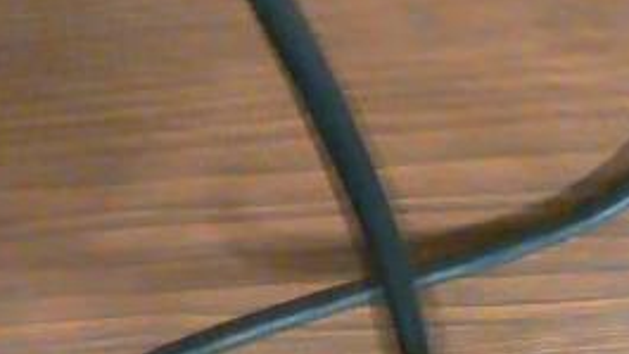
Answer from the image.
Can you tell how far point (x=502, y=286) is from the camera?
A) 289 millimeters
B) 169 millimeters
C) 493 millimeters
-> B) 169 millimeters
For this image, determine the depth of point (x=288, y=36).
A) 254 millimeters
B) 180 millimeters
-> B) 180 millimeters
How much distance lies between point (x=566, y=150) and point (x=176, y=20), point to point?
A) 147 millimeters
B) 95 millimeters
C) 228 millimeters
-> B) 95 millimeters
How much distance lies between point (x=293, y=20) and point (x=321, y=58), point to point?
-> 11 millimeters
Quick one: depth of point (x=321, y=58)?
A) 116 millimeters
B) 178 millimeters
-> B) 178 millimeters
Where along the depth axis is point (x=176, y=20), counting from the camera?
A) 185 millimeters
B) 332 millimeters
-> A) 185 millimeters
